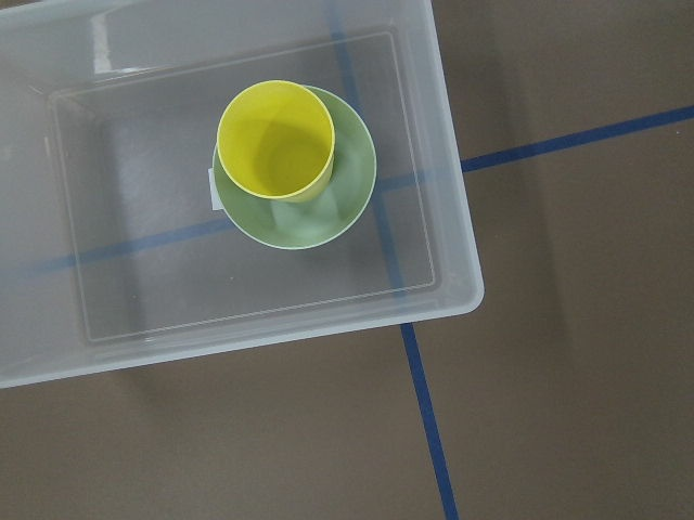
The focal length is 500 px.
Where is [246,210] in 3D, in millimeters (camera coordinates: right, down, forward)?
(-78, -41, 391)

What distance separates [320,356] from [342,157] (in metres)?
0.162

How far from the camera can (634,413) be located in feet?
1.287

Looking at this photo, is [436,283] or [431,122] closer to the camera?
[431,122]

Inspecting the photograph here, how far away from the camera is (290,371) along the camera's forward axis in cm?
40.8

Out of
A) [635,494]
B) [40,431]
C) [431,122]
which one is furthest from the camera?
[40,431]

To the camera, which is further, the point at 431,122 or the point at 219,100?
the point at 219,100

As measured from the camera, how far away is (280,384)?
0.408 m

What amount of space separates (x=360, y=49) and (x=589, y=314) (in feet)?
0.923

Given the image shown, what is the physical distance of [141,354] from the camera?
336 millimetres

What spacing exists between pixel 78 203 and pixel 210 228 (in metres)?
0.115

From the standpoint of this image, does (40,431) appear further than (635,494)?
Yes

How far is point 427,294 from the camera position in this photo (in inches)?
15.41

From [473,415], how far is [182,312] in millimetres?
248

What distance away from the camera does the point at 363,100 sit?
1.351ft

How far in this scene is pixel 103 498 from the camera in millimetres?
413

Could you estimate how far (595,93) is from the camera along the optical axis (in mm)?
401

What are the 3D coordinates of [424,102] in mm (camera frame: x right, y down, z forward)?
(55, -114, 359)

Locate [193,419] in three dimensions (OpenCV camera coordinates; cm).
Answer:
(-12.5, 12.8, 41.1)

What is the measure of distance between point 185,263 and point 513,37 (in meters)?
0.323

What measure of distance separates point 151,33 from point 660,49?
0.397 m

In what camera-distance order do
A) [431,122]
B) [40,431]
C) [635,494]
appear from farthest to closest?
[40,431], [635,494], [431,122]

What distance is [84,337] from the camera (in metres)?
0.415
